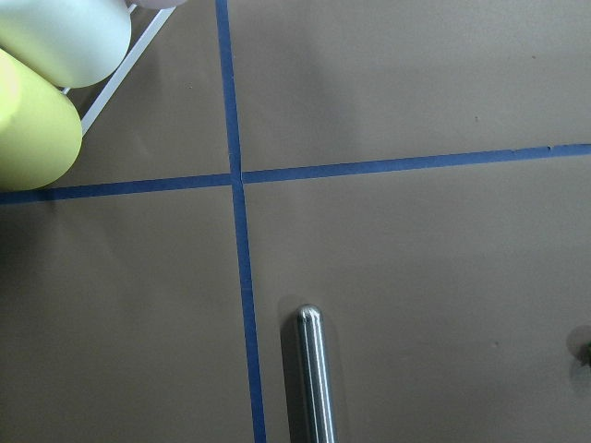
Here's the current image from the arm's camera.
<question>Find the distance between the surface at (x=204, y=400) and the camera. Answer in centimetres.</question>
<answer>35.7</answer>
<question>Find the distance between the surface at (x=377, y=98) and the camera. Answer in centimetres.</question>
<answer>35.9</answer>
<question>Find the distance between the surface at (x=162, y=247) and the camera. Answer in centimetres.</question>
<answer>35.6</answer>
